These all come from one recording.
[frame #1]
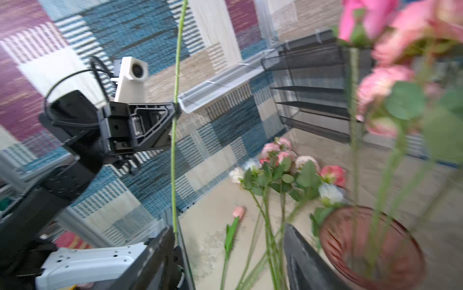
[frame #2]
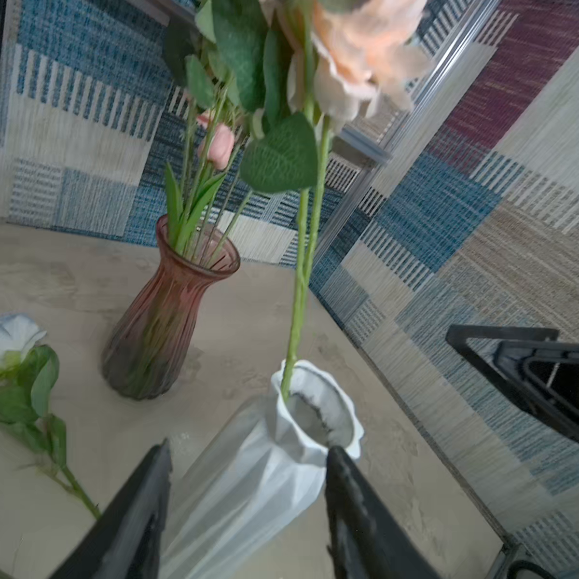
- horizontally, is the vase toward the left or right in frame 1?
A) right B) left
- A
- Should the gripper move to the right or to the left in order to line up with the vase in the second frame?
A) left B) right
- A
